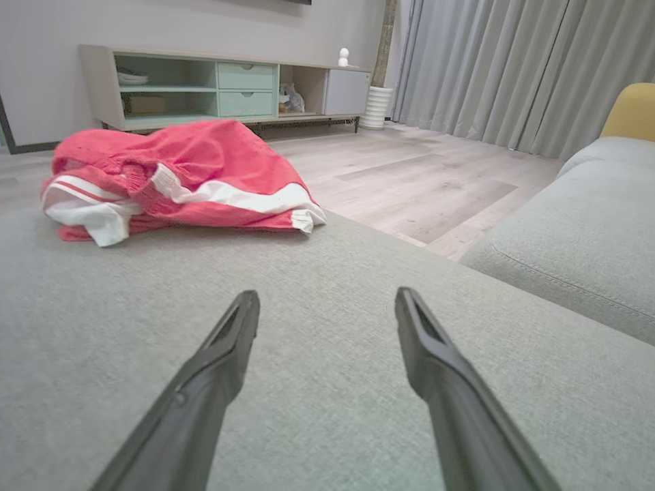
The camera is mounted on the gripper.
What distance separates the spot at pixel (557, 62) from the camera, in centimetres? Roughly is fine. 285
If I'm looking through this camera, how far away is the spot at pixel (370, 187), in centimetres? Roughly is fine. 175
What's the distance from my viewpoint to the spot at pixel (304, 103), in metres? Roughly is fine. 2.73
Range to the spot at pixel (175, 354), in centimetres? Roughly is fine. 19
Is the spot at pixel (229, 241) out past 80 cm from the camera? Nope.
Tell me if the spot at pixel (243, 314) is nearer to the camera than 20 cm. Yep.
